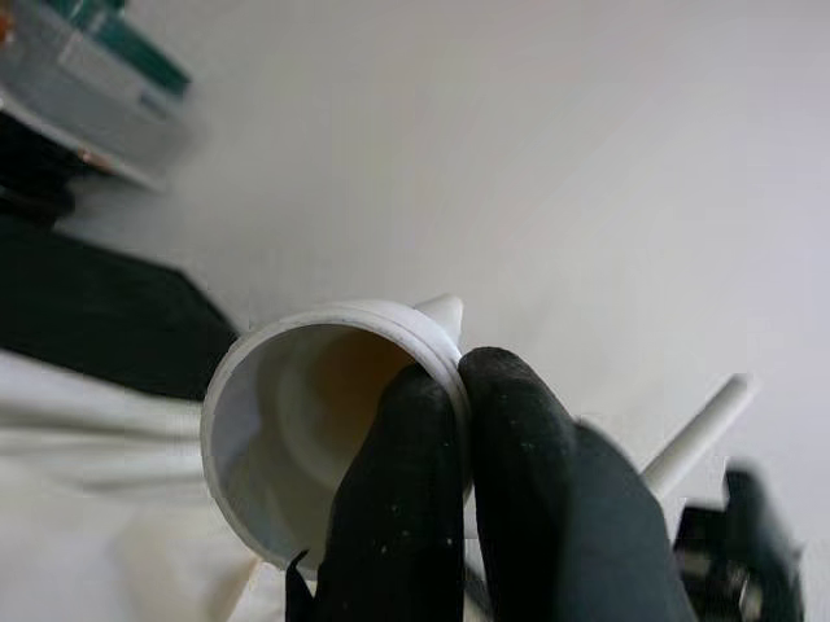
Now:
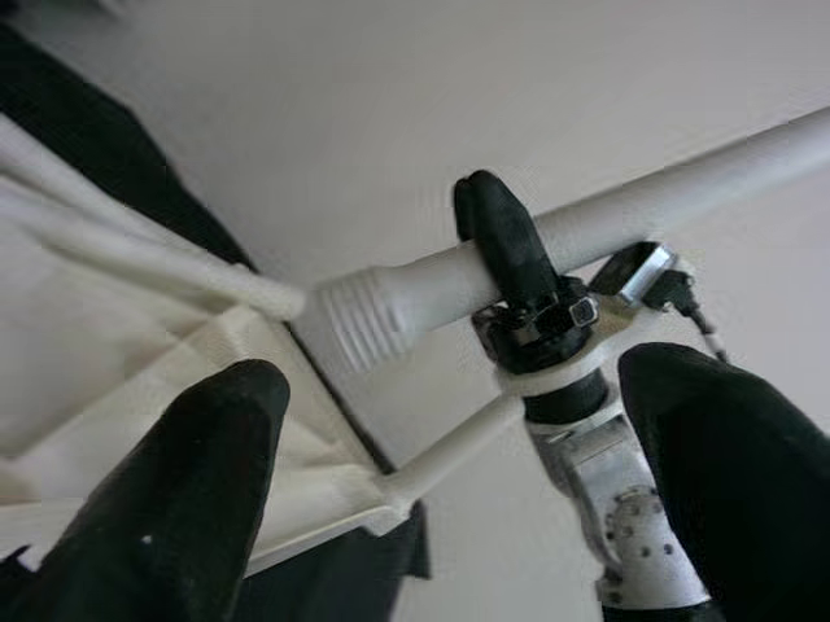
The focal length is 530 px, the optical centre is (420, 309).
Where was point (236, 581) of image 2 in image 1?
on the gripper
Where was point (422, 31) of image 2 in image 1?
[430, 124]
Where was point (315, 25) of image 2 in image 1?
[328, 141]
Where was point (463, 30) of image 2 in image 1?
[470, 114]
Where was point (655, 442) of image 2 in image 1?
on the gripper
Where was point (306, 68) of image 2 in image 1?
[326, 183]
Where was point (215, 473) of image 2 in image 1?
on the gripper
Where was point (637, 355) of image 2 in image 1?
on the gripper
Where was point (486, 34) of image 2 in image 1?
[494, 113]
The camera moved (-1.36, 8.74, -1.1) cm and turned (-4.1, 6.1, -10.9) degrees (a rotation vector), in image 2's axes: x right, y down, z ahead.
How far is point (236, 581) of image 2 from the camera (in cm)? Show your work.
Match in image 1: it moves with the camera, so can't triangulate
Estimated depth ≈ 7.1 cm
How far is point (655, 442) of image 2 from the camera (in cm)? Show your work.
Match in image 1: it moves with the camera, so can't triangulate
Estimated depth ≈ 8.5 cm
